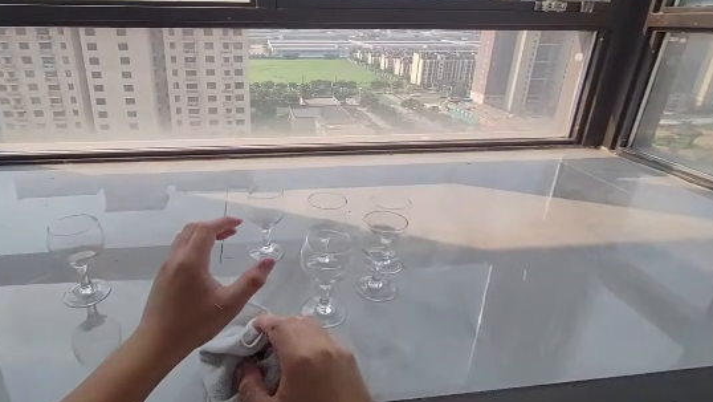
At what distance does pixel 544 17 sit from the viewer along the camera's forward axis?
951 millimetres

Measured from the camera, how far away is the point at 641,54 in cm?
102.0

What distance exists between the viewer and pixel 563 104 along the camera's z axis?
1.226 meters

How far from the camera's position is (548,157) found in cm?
121.0

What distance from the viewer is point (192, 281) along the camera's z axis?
0.375 meters

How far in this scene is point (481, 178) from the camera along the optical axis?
3.578 ft

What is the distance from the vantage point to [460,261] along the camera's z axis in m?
0.684

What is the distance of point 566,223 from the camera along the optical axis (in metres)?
0.822
